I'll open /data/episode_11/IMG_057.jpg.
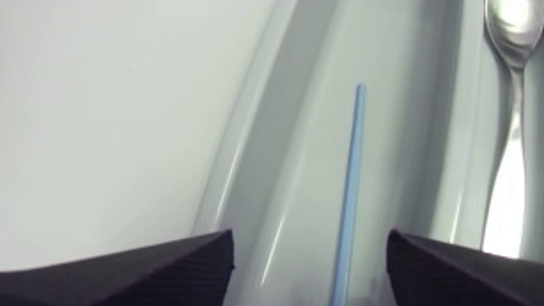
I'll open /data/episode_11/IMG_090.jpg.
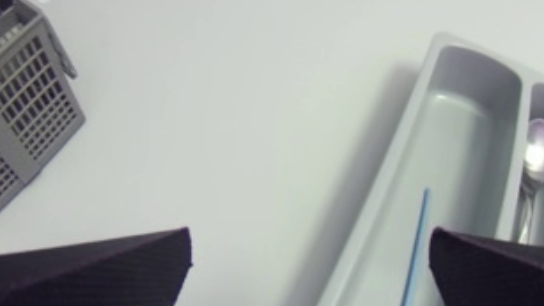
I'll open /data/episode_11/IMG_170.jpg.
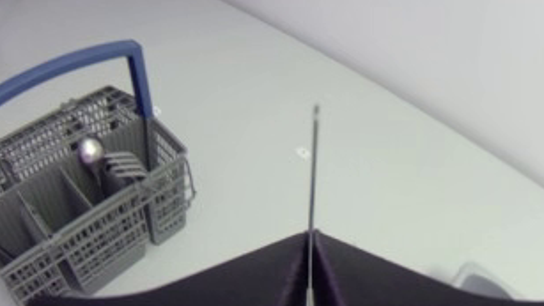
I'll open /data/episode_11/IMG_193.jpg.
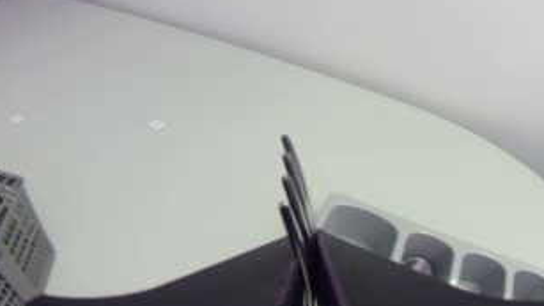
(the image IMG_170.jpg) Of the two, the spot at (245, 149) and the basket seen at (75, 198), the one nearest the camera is the basket seen at (75, 198).
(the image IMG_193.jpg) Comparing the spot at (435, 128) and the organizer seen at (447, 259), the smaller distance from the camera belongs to the organizer seen at (447, 259).
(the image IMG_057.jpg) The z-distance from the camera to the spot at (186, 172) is 213 mm.
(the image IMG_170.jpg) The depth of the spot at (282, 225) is 482 mm.
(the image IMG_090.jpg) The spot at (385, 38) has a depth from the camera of 392 mm.
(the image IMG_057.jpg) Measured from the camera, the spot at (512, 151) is 174 mm away.
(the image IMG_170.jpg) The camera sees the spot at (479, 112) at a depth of 647 mm.
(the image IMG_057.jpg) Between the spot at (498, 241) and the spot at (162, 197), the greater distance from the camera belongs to the spot at (162, 197).
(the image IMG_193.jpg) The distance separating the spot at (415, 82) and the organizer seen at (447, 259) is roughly 369 mm.
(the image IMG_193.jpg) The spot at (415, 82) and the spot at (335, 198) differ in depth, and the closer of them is the spot at (335, 198).
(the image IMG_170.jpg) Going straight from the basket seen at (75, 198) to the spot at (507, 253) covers 540 mm.
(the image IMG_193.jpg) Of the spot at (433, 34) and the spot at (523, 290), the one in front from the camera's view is the spot at (523, 290).
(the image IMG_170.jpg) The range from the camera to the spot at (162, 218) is 406 mm.
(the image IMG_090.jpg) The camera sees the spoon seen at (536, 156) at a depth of 280 mm.
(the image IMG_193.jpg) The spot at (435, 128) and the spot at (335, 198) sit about 304 mm from each other.
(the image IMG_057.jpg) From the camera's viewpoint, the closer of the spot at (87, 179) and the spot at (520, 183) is the spot at (520, 183).
